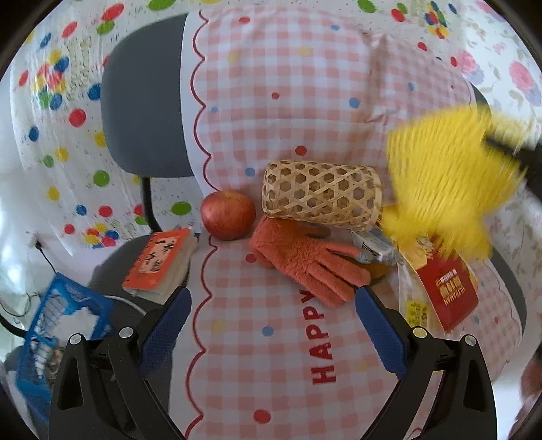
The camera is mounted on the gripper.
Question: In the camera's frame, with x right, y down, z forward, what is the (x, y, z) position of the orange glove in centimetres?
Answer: (3.7, 3.1, 23.7)

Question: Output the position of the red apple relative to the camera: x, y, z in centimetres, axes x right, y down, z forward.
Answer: (-6.0, -2.1, 27.4)

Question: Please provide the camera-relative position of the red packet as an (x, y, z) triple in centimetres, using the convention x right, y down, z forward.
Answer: (19.7, 6.8, 16.8)

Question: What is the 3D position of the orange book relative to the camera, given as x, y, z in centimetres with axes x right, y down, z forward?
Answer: (-13.7, 4.1, 22.5)

